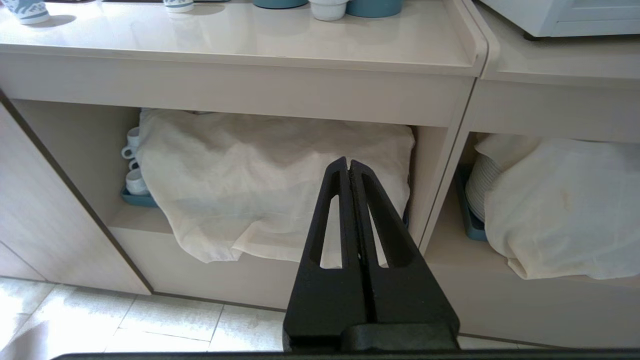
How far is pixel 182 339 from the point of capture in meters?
1.05

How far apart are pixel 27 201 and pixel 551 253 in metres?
1.28

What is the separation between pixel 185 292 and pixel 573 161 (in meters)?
1.13

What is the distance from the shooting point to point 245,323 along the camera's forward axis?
3.545 ft

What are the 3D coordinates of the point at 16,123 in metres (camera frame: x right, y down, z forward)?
(-0.588, -0.116, 0.628)

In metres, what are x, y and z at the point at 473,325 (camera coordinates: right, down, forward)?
(0.459, 0.427, 0.974)

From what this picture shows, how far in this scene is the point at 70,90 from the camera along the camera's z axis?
0.57m

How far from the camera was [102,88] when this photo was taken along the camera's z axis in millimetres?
556

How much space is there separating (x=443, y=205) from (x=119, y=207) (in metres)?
0.91

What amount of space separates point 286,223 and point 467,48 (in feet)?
1.79

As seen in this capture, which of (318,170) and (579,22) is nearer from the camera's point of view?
(579,22)

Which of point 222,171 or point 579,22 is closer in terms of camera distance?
point 579,22

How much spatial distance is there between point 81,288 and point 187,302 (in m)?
0.41

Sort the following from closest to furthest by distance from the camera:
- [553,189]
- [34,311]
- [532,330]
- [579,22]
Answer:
1. [579,22]
2. [553,189]
3. [532,330]
4. [34,311]

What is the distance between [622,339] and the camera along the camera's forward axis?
888mm

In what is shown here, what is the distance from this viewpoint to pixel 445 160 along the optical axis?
56.8 cm

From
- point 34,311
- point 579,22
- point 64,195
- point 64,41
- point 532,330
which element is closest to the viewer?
point 579,22

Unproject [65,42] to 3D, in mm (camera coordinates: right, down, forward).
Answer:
(-407, -224, 518)

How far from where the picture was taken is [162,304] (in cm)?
112.8

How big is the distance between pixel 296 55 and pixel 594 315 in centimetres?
98.6

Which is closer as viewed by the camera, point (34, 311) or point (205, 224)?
point (205, 224)

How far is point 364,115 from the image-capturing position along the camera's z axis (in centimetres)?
52.4

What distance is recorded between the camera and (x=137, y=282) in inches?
41.57
